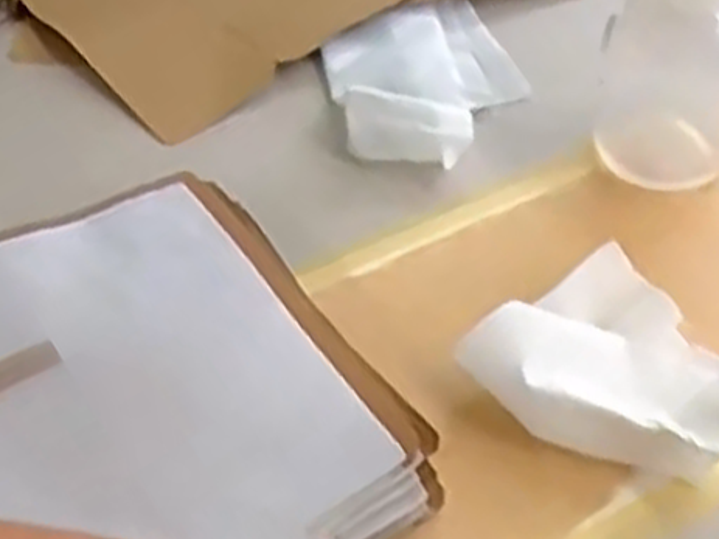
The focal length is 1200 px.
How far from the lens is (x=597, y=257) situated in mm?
506

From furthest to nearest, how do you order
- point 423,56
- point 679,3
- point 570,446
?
point 423,56 > point 679,3 > point 570,446

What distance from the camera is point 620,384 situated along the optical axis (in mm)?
466

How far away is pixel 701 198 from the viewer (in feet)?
1.849

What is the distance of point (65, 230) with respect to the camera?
51.8 cm

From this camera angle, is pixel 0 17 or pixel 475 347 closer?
pixel 475 347

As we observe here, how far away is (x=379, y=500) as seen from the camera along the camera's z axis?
43.0 centimetres

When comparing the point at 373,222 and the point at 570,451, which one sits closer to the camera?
the point at 570,451

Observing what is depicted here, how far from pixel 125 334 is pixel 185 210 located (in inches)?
2.68

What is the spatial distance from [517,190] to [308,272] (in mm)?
109

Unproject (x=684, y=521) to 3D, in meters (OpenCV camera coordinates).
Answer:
(0.121, 0.094, 0.446)

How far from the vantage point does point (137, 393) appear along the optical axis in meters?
0.467

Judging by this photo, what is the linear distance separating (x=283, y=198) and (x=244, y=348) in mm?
117

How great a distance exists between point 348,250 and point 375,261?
13 millimetres

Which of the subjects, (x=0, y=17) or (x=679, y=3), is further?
(x=0, y=17)

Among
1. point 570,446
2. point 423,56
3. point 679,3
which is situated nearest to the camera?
point 570,446

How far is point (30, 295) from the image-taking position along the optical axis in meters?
0.499

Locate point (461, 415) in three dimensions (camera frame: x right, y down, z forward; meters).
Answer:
(0.041, 0.058, 0.479)

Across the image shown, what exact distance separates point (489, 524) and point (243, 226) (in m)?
0.169

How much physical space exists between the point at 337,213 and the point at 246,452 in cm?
15.6

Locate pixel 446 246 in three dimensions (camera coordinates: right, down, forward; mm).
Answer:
(40, -11, 544)

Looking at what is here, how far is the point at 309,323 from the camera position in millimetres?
487

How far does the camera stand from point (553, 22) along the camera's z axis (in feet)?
2.165
